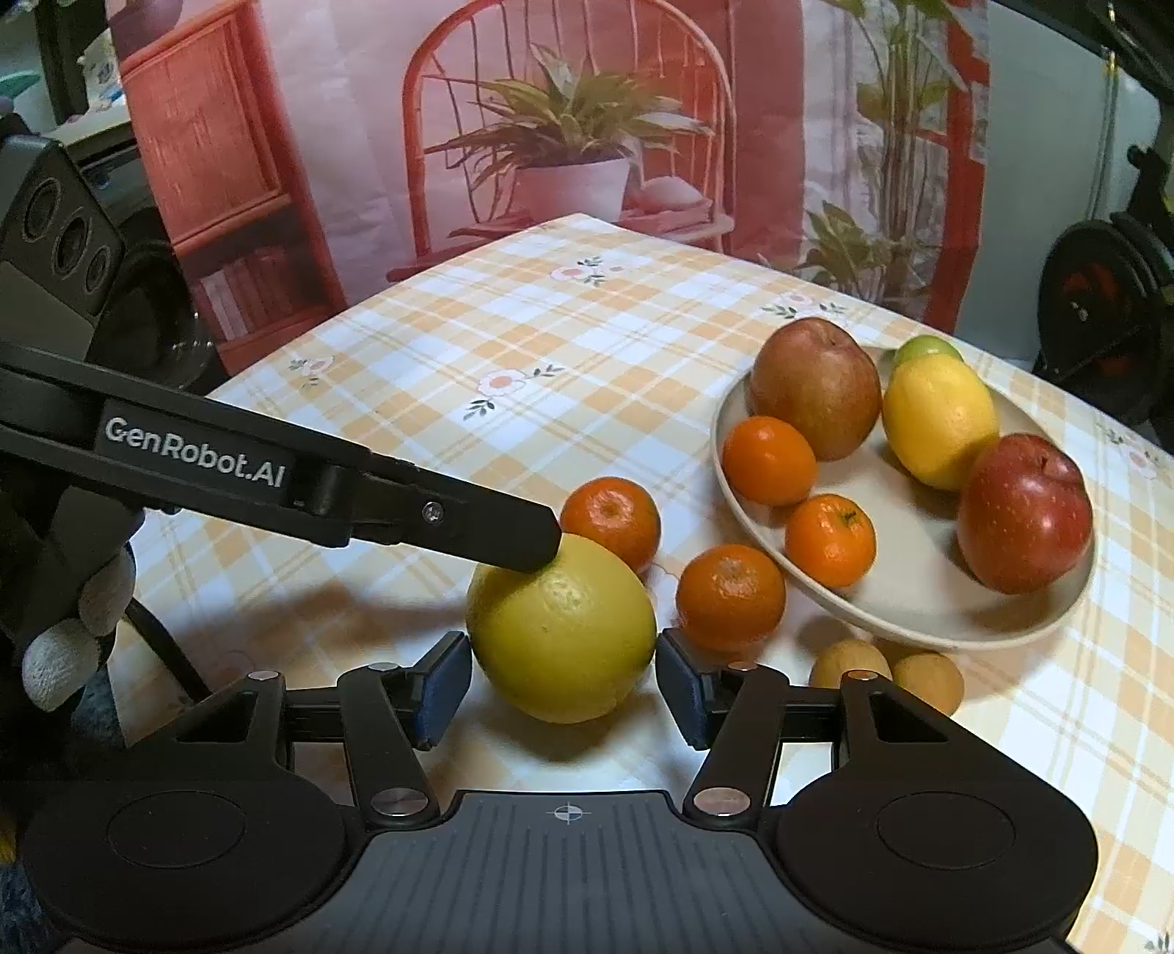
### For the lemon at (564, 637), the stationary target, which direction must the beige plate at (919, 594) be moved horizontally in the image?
Left.

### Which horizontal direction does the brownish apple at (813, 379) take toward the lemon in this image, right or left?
Left.

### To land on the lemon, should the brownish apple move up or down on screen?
Down.

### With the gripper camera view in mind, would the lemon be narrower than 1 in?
Nope.

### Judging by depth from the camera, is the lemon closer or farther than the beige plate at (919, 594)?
Closer.

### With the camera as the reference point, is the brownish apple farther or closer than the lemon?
Farther.

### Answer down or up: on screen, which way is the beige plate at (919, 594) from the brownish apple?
Down.

